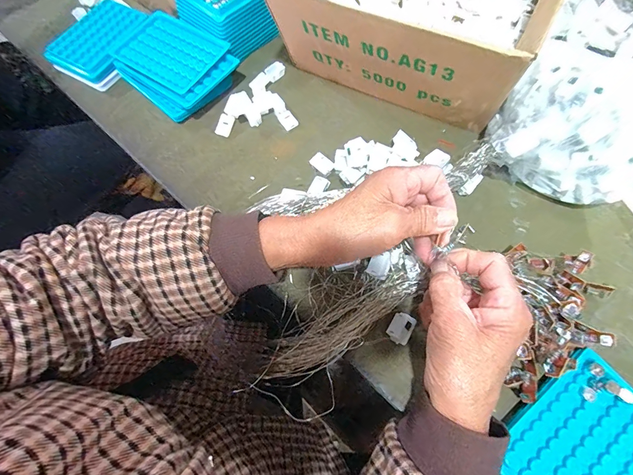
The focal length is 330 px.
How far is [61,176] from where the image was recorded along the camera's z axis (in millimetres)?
662

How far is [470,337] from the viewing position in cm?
22.9

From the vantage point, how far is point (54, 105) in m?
0.645

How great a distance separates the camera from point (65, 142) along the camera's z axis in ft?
2.182

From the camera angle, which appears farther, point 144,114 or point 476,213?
point 144,114

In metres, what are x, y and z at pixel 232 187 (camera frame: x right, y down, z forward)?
(-0.098, -0.058, 0.390)

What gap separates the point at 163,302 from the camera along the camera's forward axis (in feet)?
0.841

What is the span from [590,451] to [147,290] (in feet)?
1.207

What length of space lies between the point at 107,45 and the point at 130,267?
0.378 metres

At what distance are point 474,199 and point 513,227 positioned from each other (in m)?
0.050

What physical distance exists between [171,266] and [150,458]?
0.122 metres

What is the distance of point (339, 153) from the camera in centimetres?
39.2

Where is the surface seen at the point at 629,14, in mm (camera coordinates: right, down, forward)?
(400, -285, 426)

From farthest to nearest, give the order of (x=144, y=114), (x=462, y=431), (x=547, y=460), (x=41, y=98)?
(x=41, y=98)
(x=144, y=114)
(x=547, y=460)
(x=462, y=431)

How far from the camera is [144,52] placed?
0.434m

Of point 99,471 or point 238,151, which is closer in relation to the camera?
point 99,471

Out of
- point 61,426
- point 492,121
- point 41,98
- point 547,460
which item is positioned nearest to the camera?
point 61,426

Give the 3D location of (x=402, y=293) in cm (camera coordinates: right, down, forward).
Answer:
(8.0, 5.1, 30.7)

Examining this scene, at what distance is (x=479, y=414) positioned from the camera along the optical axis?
0.222 m

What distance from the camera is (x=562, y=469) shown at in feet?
0.855

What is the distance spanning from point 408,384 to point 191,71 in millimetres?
433
